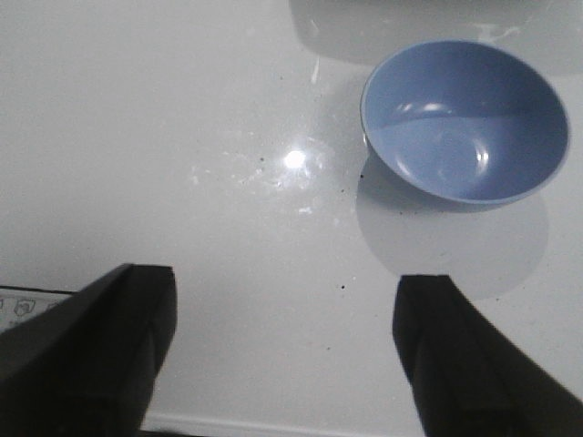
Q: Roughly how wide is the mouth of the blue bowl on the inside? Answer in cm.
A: 12.8
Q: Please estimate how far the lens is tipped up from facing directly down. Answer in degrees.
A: 24
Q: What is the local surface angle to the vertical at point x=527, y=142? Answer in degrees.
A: 27
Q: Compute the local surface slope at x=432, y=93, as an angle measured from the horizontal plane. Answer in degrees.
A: 60
